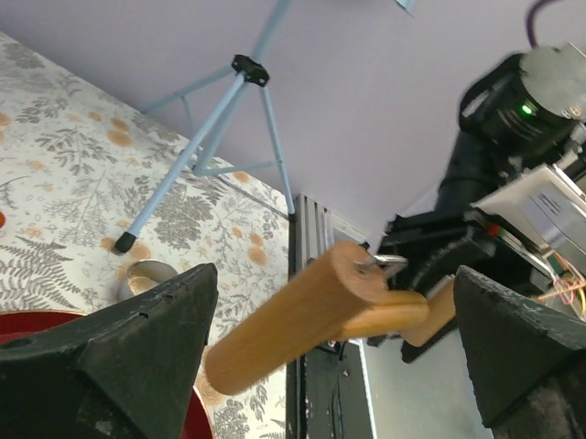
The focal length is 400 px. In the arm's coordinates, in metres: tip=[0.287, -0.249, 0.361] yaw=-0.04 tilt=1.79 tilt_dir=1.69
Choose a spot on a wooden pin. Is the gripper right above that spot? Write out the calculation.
Wooden pin: at (304, 315)
Spot straight below the gripper: (235, 371)
Gap right in the picture ≈ 0.006 m
Gap up in the picture ≈ 0.002 m
Picture right, in the arm's axes = (cos(yaw), sin(yaw)) = (cos(-0.04), sin(-0.04)) = (0.999, -0.040)
Picture up, in the arm's axes = (-sin(yaw), cos(yaw)) = (0.040, 0.999)
Move = gap right × picture right + gap up × picture up = 0.006 × (0.999, -0.040) + 0.002 × (0.040, 0.999) = (0.006, 0.002) m
New position = tip + move = (0.287, -0.249) + (0.006, 0.002) = (0.293, -0.247) m
Length of the move = √(0.006² + 0.002²) = 0.006 m
Lined up (within 0.02 m)? 0.006 < 0.02, so yes
